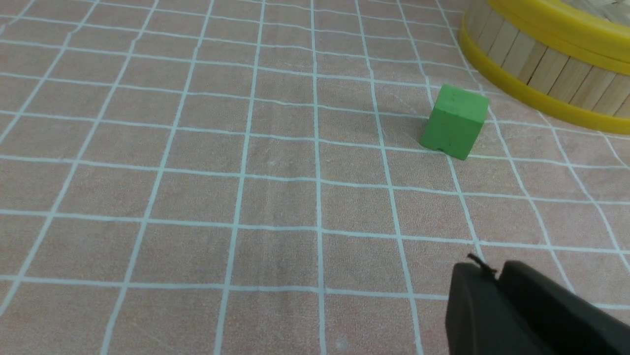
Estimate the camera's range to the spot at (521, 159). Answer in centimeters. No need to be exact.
It's about 34 centimeters away.
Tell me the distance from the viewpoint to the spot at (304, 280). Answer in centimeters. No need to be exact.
Looks like 24 centimeters.
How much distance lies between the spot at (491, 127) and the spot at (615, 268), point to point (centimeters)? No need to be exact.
Close to 14 centimeters.
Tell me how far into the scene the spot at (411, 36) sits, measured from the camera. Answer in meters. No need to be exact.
0.45 meters, roughly.
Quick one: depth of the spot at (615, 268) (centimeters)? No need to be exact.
That's 28 centimeters.
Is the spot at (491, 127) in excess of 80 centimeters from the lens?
No.
